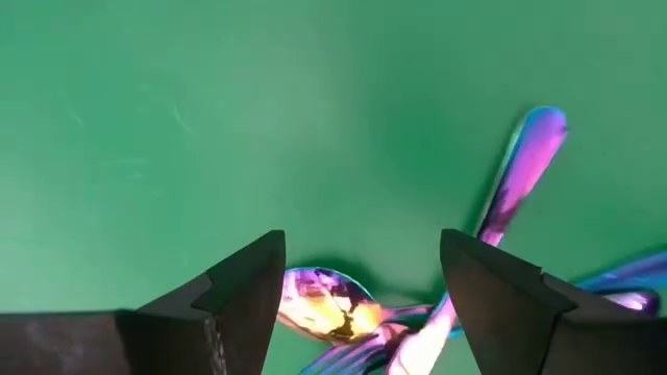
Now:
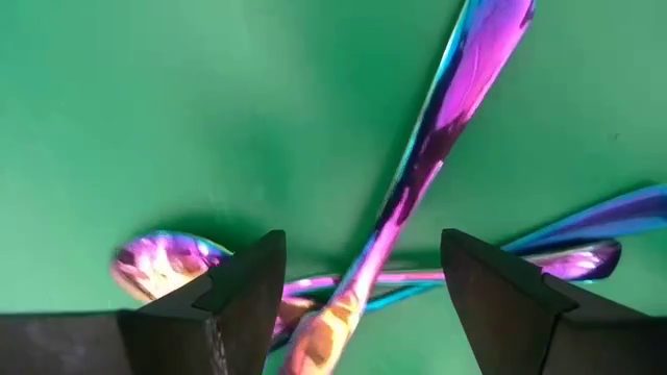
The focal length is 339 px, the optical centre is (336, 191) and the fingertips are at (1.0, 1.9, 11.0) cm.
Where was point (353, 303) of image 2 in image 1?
[439, 330]
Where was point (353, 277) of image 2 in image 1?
[441, 309]
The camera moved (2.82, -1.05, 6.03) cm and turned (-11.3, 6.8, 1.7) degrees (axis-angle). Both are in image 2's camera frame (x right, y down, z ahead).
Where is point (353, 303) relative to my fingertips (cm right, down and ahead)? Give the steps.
Match in image 1: (439, 330)
Lens distortion: small
With the camera's turn undone = (439, 330) rotated by (11.3, -6.8, -1.7) degrees = (395, 252)
Parallax in y = 252 - 303 = -51 px
Pixels from centre = 252 - 191 = 61 px
Depth = (focal length * move down - pixels from centre * move ahead) / parallax = (339 * (-1.05) - 61 * 6.03) / (-51) = (-355.95 - 367.83) / (-51) = -723.78 / (-51) = 14.2 cm
Right of the camera = (x - centre x) * depth / focal length = (353 - 336) * 14.2 / 339 = 0.7 cm
Down from the camera = (y - centre y) * depth / focal length = (303 - 191) * 14.2 / 339 = 4.7 cm
Offset = (right, down, depth) - fingertips = (0.7, 4.7, 14.2) - (1.0, 1.9, 11.0) = (-0.3, 2.8, 3.2) cm
Is that point where the fingertips would close? no
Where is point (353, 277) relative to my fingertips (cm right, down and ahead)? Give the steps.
Match in image 1: (441, 309)
Lens distortion: small
With the camera's turn undone = (441, 309) rotated by (11.3, -6.8, -1.7) degrees = (397, 233)
Parallax in x = 397 - 353 = 44 px
Pixels from centre = 397 - 336 = 61 px
Depth = (focal length * move right - pixels from centre * move ahead) / parallax = (339 * 2.82 - 61 * 6.03) / 44 = (955.98 - 367.83) / 44 = 588.15 / 44 = 13.4 cm
Right of the camera = (x - centre x) * depth / focal length = (353 - 336) * 13.4 / 339 = 0.7 cm
Down from the camera = (y - centre y) * depth / focal length = (277 - 191) * 13.4 / 339 = 3.4 cm
Offset = (right, down, depth) - fingertips = (0.7, 3.4, 13.4) - (1.0, 1.9, 11.0) = (-0.3, 1.5, 2.4) cm
Is that point where the fingertips would close? no
